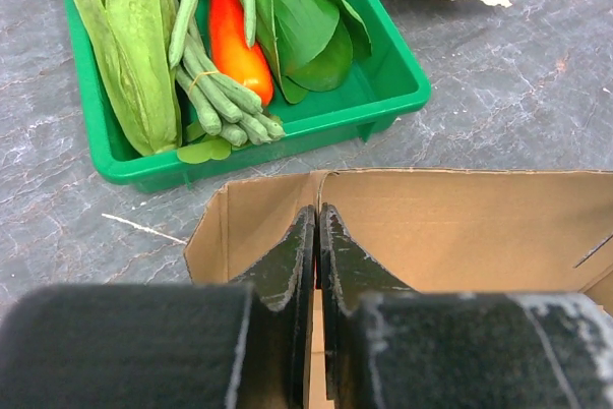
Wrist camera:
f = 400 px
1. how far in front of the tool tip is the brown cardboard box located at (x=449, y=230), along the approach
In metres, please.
0.021 metres.
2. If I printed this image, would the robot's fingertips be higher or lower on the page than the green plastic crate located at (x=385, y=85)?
Lower.
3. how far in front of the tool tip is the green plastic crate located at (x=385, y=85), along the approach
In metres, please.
0.202 metres.
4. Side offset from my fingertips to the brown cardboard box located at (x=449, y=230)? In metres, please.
0.065 metres to the right.
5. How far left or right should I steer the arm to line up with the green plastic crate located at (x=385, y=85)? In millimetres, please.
59 millimetres to the right.
